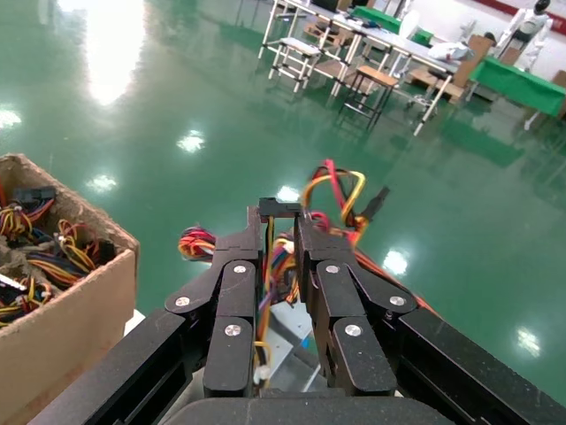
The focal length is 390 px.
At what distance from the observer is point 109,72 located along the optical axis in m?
3.042

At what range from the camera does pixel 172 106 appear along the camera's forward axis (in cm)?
298.2

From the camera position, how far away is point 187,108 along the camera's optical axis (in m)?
3.034

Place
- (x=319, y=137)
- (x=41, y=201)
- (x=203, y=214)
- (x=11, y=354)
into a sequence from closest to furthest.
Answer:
1. (x=11, y=354)
2. (x=41, y=201)
3. (x=203, y=214)
4. (x=319, y=137)

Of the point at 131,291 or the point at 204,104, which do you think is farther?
the point at 204,104

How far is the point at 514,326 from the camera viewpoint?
2156 millimetres

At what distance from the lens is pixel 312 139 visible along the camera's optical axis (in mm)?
3377

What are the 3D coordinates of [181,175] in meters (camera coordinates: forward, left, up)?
(2.358, 0.632, 0.228)

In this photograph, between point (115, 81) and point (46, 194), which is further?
point (115, 81)

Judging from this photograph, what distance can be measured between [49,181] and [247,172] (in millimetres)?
2135

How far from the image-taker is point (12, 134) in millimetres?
2105

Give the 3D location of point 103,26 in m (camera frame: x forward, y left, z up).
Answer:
(3.756, 1.810, 1.883)

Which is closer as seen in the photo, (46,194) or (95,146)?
(46,194)

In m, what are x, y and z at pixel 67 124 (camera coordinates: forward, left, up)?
(2.347, 1.372, 0.561)

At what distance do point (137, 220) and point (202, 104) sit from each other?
1.586 meters

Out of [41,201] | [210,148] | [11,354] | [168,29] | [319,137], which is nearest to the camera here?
[11,354]

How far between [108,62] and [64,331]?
3.351m

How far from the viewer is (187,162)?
8.127ft

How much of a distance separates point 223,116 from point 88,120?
3.515 feet

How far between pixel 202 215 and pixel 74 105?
50.75 inches

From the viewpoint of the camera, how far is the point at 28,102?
2377 mm

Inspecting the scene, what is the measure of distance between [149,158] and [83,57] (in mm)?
1476

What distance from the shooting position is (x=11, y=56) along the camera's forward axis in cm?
273.4
